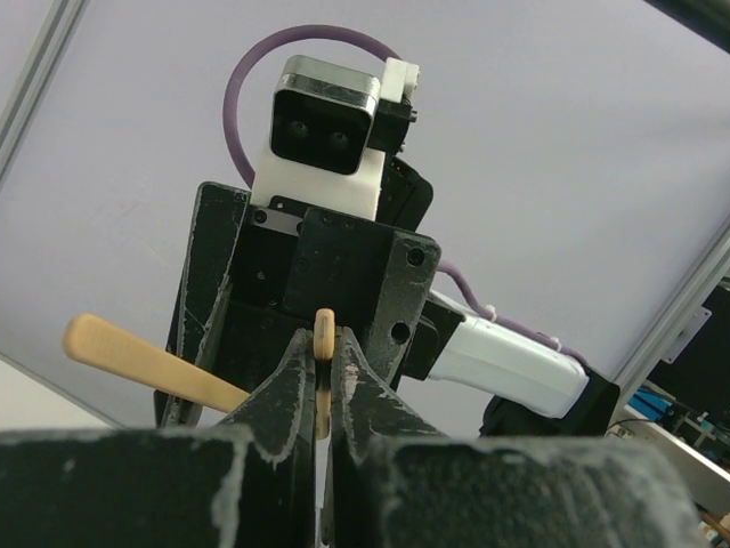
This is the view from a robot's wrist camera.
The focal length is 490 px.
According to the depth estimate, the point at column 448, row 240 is 76.7 cm from the camera.
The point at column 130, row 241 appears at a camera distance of 76.7 cm.
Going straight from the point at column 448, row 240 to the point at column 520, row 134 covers 18.8 cm.
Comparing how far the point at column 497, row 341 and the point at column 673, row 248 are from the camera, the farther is the point at column 673, row 248.
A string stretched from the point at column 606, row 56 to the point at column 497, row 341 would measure 55.6 cm.
